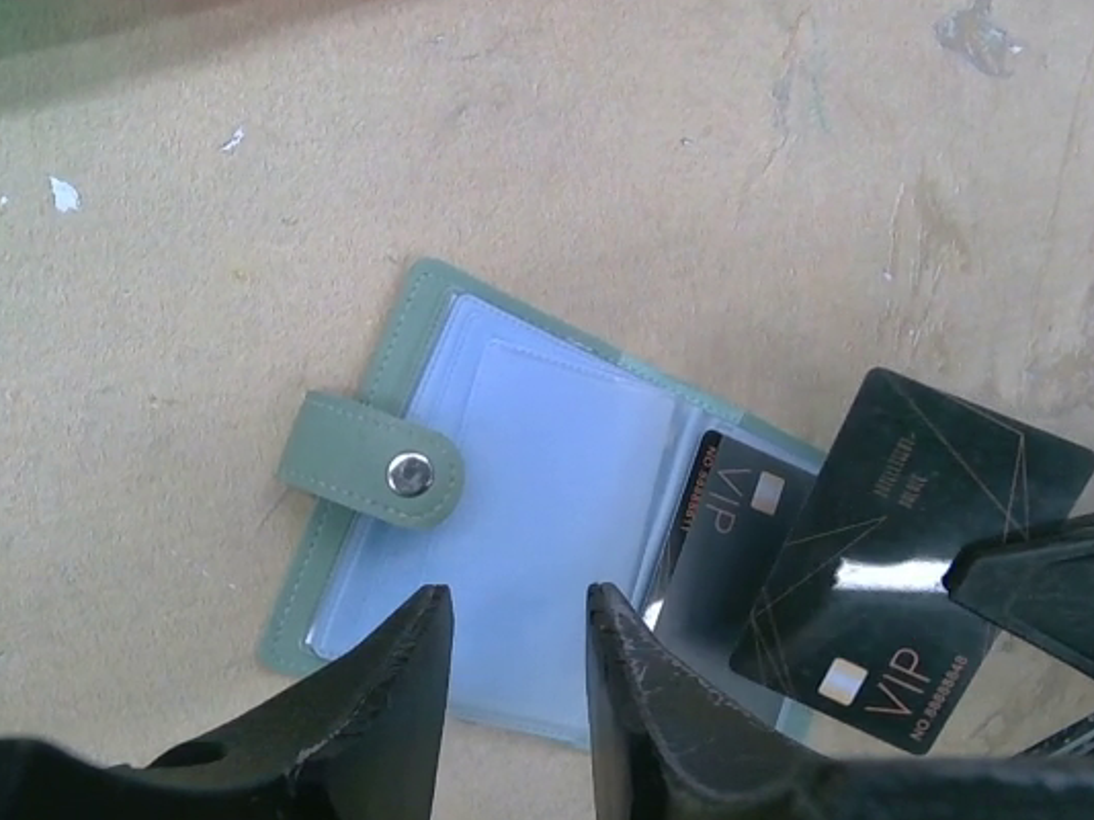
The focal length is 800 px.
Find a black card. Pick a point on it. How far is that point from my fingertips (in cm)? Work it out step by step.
Where the fingertips would meet: pixel (517, 602), depth: about 14.8 cm
Black card: pixel (859, 634), depth: about 19.3 cm
Ahead = object depth - fingertip depth = 19.3 - 14.8 = 4.5 cm
Right of the fingertips: about 8.1 cm
Down from the fingertips: about 1.6 cm
Straight-line distance = sqrt(ahead^2 + right^2 + down^2) = sqrt(4.5^2 + 8.1^2 + 1.6^2) = 9.4 cm
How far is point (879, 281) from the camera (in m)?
0.248
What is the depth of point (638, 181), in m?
0.215
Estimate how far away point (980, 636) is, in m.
0.187
